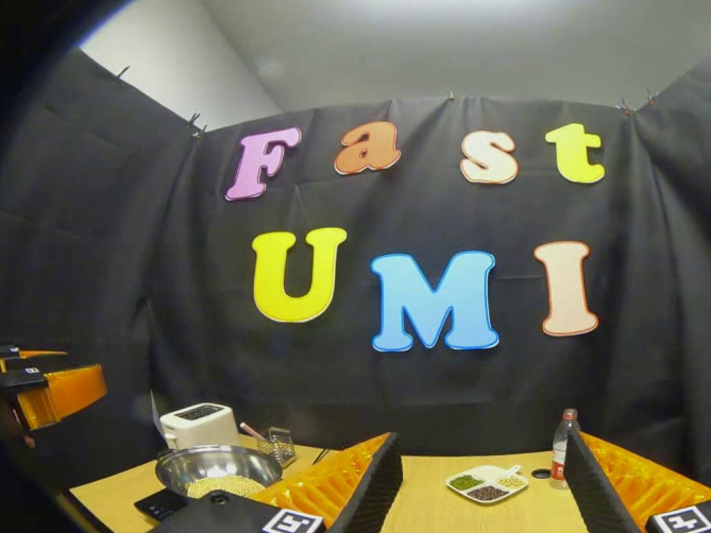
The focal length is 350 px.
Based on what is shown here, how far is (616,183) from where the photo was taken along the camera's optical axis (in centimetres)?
82.7

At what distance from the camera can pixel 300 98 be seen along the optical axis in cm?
247.2

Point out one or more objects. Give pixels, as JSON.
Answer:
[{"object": "dark cooktop", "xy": [159, 504]}, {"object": "bottle", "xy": [559, 448]}]

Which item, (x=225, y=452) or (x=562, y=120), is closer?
(x=225, y=452)

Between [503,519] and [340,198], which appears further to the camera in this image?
[340,198]

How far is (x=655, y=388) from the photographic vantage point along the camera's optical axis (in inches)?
23.03

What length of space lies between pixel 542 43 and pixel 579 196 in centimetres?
168.7

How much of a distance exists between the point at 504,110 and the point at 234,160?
1.056m

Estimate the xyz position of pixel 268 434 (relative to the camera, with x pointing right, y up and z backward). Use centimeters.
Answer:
(-31.7, -55.8, -92.6)

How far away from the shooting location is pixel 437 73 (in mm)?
2089

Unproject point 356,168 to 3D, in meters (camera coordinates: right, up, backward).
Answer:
(-0.015, 0.375, -1.133)

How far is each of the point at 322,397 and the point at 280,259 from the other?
0.505m

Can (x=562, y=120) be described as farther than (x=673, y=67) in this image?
No

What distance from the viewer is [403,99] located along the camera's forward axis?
117.4 centimetres

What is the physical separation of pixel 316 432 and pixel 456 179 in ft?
3.273

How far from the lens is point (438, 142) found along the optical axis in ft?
3.494

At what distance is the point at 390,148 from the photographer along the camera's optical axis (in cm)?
111.5

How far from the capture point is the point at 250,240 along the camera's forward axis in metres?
1.175
